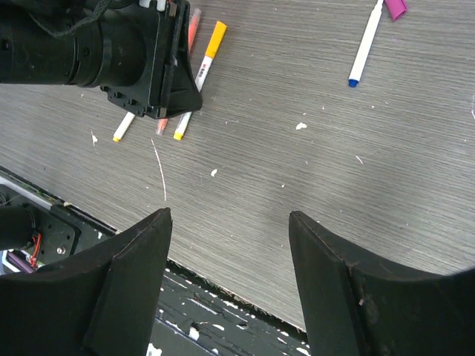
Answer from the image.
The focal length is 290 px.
Question: Select false or true: the magenta cap seen at (x=396, y=14) is to the right of the yellow cap seen at (x=220, y=29).
A. false B. true
Answer: B

Question: Would someone who claims the magenta cap seen at (x=396, y=14) lies right of the image centre be mistaken?
A. yes B. no
Answer: B

